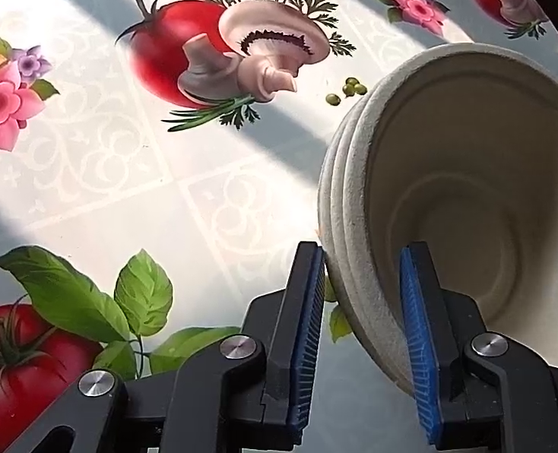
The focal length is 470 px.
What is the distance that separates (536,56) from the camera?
285mm

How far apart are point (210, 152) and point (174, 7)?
83 millimetres

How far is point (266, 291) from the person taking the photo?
0.174 m

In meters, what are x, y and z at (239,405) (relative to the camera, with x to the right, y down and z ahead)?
(-0.008, 0.032, 0.079)

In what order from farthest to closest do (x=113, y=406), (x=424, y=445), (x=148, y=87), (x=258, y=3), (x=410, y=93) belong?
(x=258, y=3), (x=148, y=87), (x=424, y=445), (x=410, y=93), (x=113, y=406)

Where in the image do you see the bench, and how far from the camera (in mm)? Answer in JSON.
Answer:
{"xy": [72, 160], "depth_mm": 170}

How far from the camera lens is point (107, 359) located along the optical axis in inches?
5.90

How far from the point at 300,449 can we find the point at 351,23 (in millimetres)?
213

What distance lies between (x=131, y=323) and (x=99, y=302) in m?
0.013

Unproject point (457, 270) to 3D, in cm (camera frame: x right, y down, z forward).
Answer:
(7.0, 1.9, 17.6)

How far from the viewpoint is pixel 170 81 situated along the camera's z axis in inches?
7.67

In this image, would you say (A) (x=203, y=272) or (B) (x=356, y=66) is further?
(B) (x=356, y=66)

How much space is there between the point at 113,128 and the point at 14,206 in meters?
0.052

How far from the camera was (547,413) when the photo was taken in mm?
61

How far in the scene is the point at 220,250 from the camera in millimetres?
175

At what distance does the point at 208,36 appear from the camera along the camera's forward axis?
209 mm

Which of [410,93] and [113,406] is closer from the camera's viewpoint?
[113,406]

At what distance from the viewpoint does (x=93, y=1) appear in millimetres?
197
